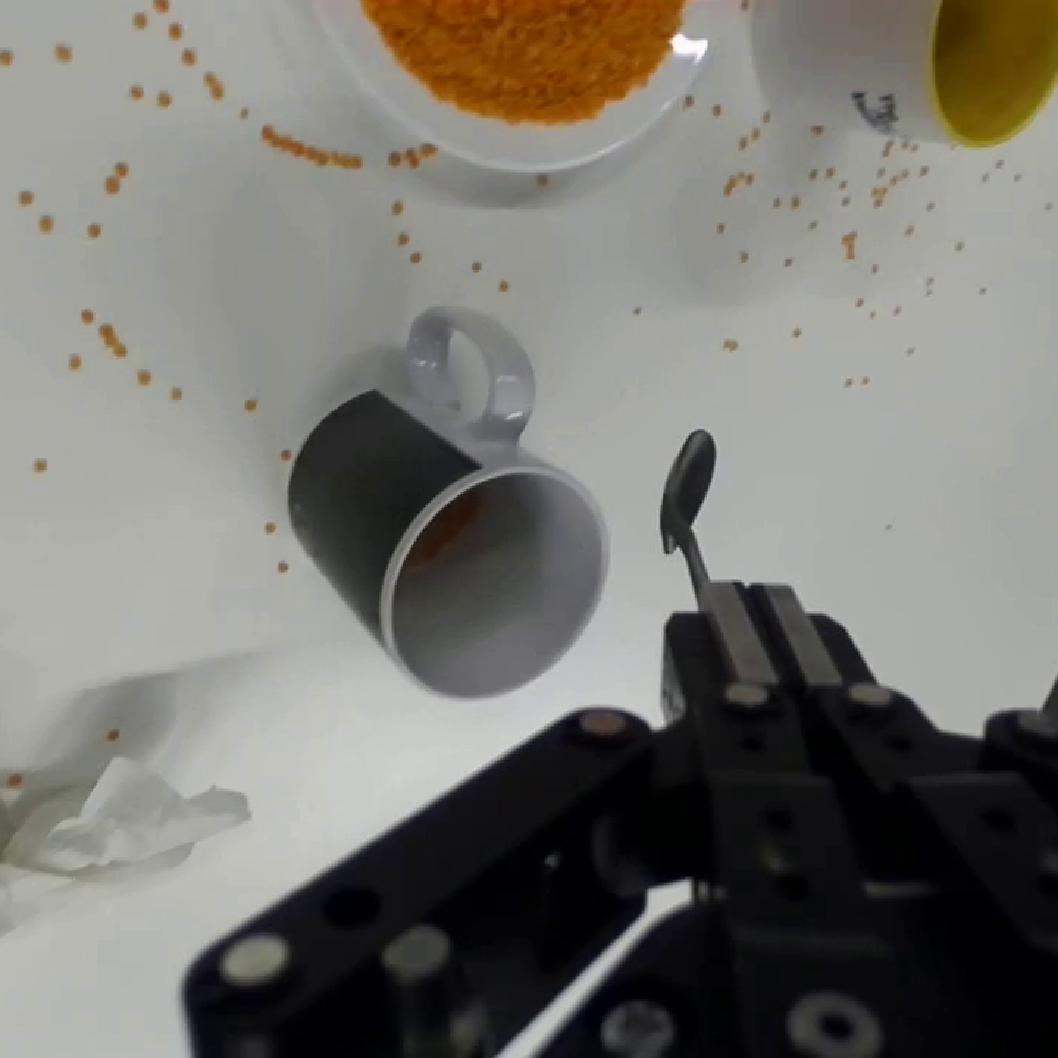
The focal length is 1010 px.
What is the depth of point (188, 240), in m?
0.339
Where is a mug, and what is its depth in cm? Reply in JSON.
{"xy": [387, 494], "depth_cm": 33.1}
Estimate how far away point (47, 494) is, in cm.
34.7
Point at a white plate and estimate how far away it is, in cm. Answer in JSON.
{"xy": [517, 149], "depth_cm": 37.5}
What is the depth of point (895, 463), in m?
0.595
